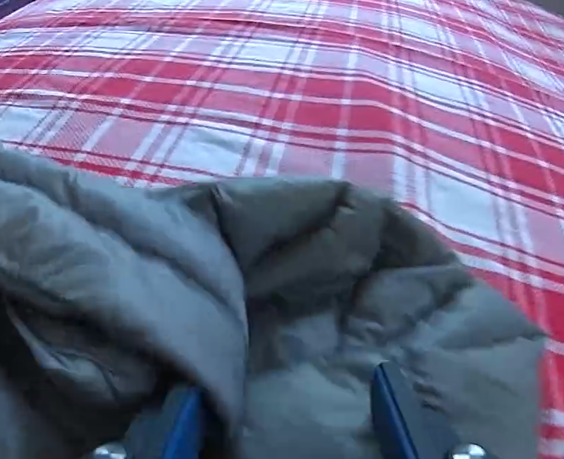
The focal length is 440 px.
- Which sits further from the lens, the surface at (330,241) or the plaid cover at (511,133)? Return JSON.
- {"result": "plaid cover at (511,133)"}
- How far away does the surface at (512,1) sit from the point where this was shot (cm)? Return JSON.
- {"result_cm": 81.3}
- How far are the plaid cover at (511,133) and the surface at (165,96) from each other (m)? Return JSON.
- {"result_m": 0.282}
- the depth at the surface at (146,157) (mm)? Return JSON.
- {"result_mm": 256}
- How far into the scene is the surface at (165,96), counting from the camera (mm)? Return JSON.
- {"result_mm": 311}
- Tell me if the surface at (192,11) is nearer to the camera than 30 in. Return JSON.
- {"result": true}
